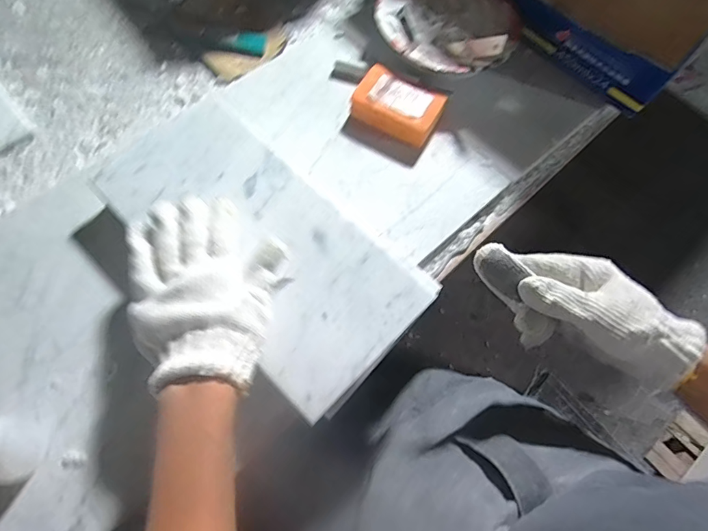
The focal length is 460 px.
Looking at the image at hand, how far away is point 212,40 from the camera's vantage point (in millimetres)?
561

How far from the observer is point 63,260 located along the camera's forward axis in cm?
43.0

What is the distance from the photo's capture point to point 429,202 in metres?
0.48

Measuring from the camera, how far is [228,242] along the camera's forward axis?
1.217 ft

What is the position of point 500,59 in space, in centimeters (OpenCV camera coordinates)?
(16.5, -23.3, 51.4)

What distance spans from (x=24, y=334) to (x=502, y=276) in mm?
415

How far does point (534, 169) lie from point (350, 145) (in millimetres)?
215

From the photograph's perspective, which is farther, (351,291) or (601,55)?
(601,55)

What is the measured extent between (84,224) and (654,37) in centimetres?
63.1

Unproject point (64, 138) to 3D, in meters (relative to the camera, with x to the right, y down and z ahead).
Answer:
(-0.316, -0.139, 0.498)

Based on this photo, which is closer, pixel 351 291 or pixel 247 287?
pixel 247 287

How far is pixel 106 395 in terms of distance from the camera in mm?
394

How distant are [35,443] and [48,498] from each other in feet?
0.14

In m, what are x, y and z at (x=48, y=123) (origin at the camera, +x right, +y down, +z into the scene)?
(-0.338, -0.157, 0.504)

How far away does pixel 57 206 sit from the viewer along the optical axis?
0.45 metres

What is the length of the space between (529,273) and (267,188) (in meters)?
0.25

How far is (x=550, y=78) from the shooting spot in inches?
22.59

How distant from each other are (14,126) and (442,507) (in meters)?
0.57

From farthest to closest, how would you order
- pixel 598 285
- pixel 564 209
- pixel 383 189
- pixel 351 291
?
pixel 564 209 > pixel 383 189 > pixel 351 291 > pixel 598 285

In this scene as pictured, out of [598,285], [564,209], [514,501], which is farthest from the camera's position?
[564,209]

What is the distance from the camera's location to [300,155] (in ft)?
1.63

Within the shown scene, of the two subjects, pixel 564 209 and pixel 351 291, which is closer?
pixel 351 291

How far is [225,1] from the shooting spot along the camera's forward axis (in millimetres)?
591
